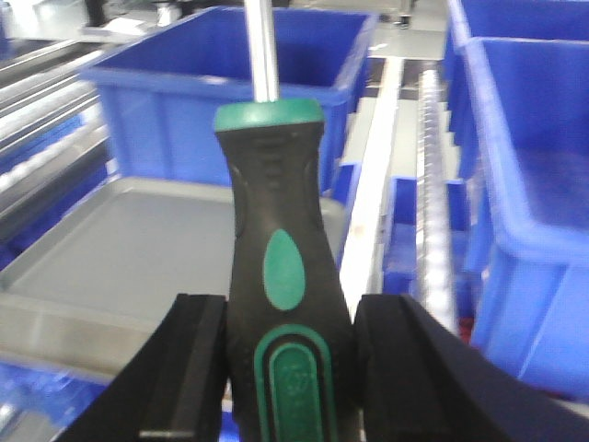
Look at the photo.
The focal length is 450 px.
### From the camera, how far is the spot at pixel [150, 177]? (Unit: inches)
roughly 26.0 inches

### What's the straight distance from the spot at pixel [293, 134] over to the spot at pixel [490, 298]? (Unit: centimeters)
roughly 29.7 centimeters

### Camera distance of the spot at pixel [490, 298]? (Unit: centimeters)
roughly 34.7 centimeters

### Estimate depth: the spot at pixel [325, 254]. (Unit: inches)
roughly 4.3 inches

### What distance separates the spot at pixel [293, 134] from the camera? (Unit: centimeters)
roughly 10.6 centimeters

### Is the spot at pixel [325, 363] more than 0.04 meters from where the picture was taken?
yes

